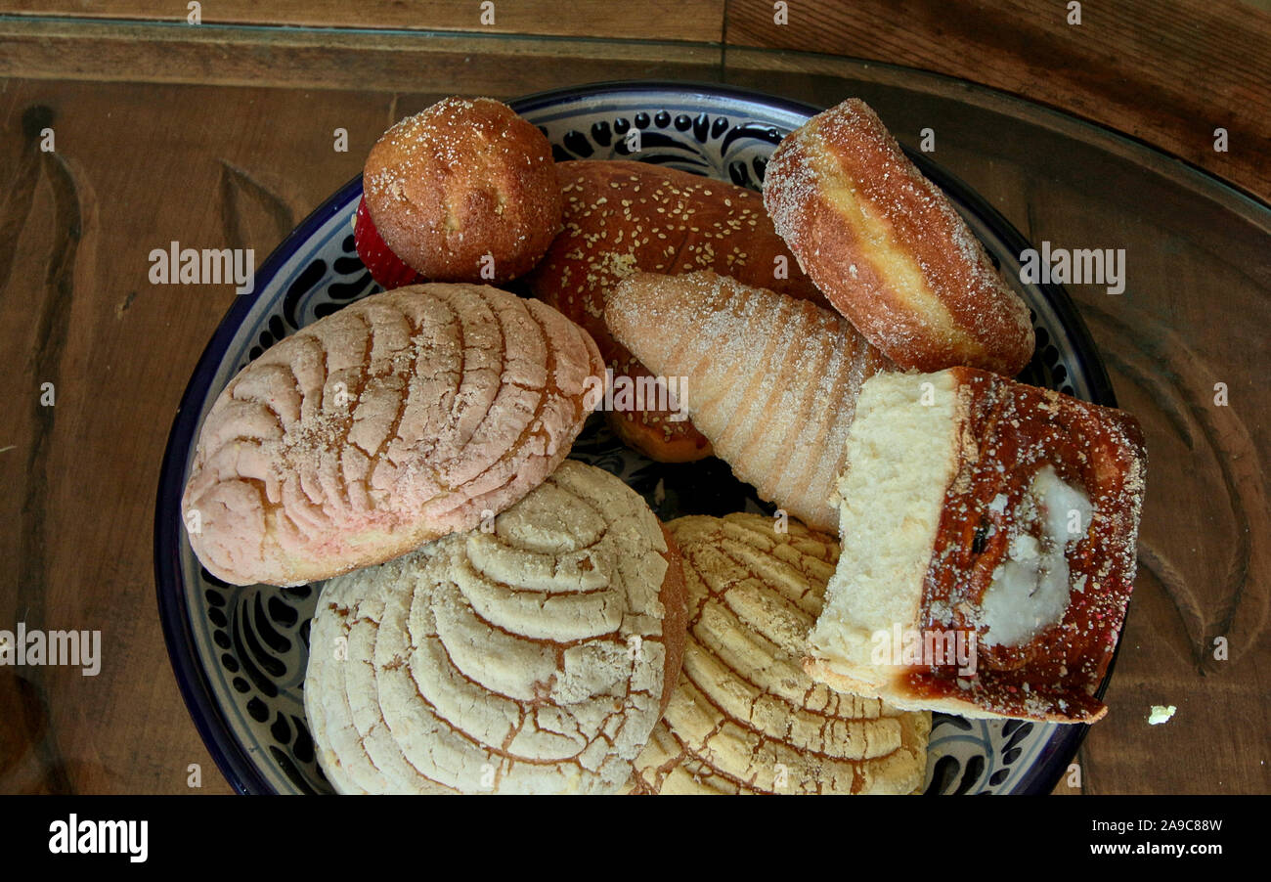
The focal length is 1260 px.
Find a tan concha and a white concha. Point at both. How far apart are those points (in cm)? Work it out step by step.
Tan concha: at (384, 429), depth ~ 37.2 cm
White concha: at (504, 651), depth ~ 37.0 cm
Difference across the image ~ 7.4 cm
Depth difference = 37.2 - 37.0 = 0.2 cm
Distance = sqrt(difference across the image**2 + depth difference**2) = sqrt(7.4**2 + 0.2**2) = 7.4 cm
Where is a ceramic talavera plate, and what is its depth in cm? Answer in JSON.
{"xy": [323, 274], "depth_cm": 45.3}
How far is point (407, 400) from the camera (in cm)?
37.6
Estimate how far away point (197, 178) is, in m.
0.526
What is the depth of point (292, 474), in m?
0.371
